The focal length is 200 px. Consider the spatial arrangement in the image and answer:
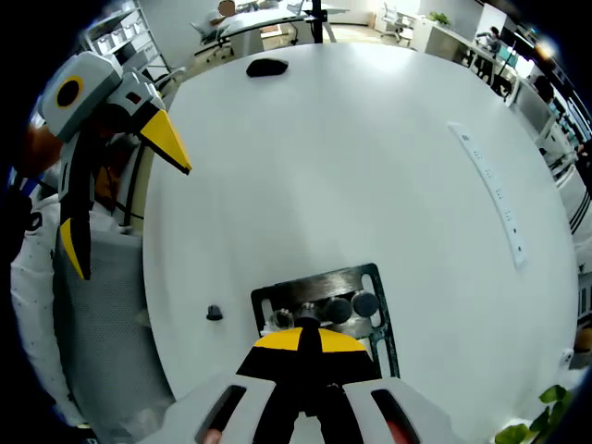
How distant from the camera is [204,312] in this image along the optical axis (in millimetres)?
198

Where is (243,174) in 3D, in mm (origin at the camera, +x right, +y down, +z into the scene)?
(-83, -83, 246)

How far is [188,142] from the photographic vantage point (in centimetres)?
27.7

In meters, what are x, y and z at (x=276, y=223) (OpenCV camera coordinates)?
(-0.034, -0.014, 0.223)

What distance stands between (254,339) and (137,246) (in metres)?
0.234

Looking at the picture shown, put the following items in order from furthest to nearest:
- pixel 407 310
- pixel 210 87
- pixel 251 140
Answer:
pixel 210 87 → pixel 251 140 → pixel 407 310

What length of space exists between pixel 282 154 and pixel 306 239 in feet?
0.411

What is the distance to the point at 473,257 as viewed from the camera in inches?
7.69

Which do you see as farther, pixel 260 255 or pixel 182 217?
pixel 182 217

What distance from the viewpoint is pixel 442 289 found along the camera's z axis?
189 mm

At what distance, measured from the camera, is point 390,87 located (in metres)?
0.297

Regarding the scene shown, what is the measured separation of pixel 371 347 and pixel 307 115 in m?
0.333

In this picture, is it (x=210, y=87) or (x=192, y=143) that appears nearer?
(x=192, y=143)

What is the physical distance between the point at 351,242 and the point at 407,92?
14.40 inches

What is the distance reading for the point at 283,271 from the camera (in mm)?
207

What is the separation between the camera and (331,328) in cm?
14.6

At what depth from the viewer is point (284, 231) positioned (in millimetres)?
220

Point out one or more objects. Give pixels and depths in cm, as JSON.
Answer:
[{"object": "vise", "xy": [340, 280], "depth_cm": 15.9}, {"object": "unstoppered vial", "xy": [281, 319], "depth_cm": 14.7}, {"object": "vials", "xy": [308, 313], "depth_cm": 13.7}]
